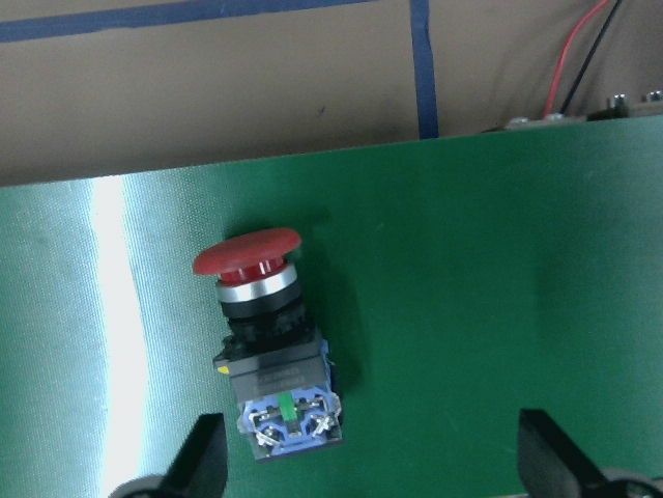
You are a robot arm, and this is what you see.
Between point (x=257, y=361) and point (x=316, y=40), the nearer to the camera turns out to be point (x=257, y=361).
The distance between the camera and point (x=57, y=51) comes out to 248 mm.
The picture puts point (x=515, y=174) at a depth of 191 mm.
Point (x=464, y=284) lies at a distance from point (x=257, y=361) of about 88 mm.
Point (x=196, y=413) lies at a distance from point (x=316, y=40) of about 189 mm.
